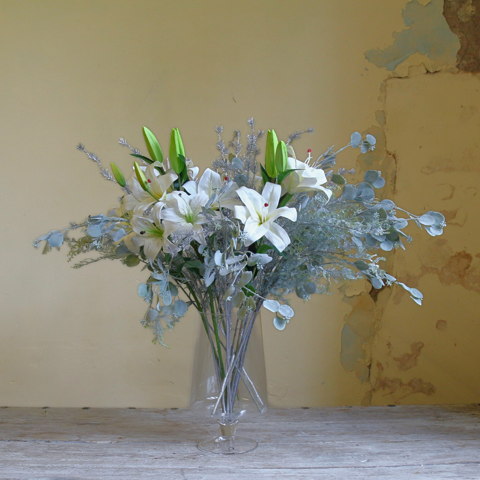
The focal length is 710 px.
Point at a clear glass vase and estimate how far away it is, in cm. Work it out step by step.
Location: (228, 377)
Endpoints: (227, 306), (227, 453)
Size in the image = 453 - 306 = 147 px
Physical size ≈ 35.4 cm
Distance from the camera = focal length × physical size / size in the image = 710 × 35.4 / 147 = 171.0 cm
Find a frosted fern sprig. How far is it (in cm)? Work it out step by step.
Location: (102, 169)
Endpoints: (78, 144), (131, 193)
Size in the image = √((131 - 78)² + (193 - 144)²) = 72 px
Physical size ≈ 16.6 cm
Distance from the camera = focal length × physical size / size in the image = 710 × 16.6 / 72 = 163.7 cm
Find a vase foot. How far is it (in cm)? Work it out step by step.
Location: (227, 445)
Endpoints: (198, 445), (258, 444)
Size in the image = √((258 - 198)² + (445 - 444)²) = 60 px
Physical size ≈ 15.2 cm
Distance from the camera = focal length × physical size / size in the image = 710 × 15.2 / 60 = 179.9 cm
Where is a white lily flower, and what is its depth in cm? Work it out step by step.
Location: (263, 215)
Endpoints: (245, 186), (281, 251)
Size in the image = √((281 - 245)² + (251 - 186)²) = 74 px
Physical size ≈ 15.8 cm
Distance from the camera = focal length × physical size / size in the image = 710 × 15.8 / 74 = 151.6 cm
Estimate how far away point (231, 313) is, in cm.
168.7
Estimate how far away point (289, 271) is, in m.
1.70
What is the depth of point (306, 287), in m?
1.71
